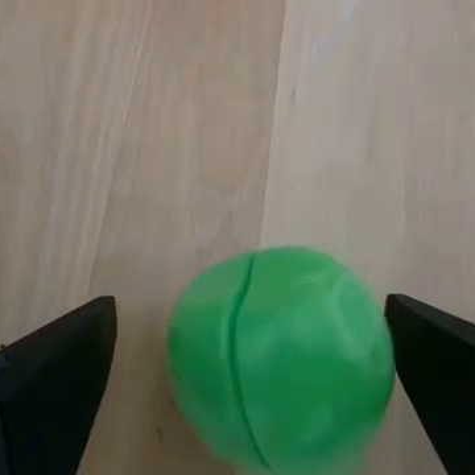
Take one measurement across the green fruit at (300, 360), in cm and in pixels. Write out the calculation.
True span ≈ 4.7 cm
Edge pixels: (168, 360), (393, 360)
Apparent span = 393 - 168 = 225 px
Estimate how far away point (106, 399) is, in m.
0.12
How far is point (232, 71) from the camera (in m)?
0.15
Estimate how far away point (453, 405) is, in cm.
8.0
